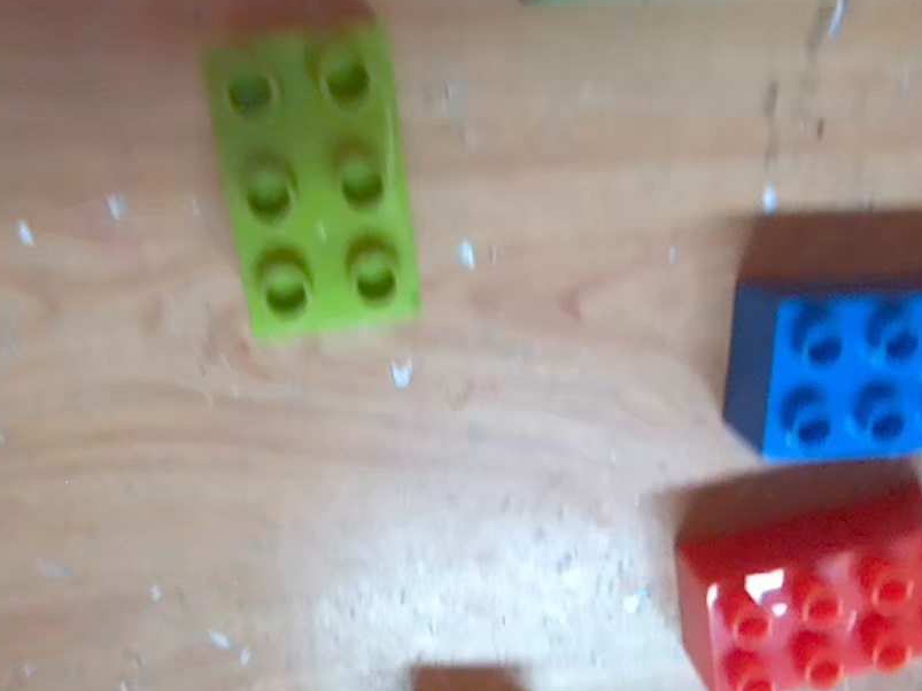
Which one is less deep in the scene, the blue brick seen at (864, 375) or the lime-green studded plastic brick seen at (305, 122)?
The lime-green studded plastic brick.

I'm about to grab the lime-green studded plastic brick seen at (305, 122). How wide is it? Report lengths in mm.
Roughly 31 mm.

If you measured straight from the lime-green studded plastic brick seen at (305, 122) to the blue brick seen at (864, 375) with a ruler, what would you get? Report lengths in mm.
Roughly 120 mm.

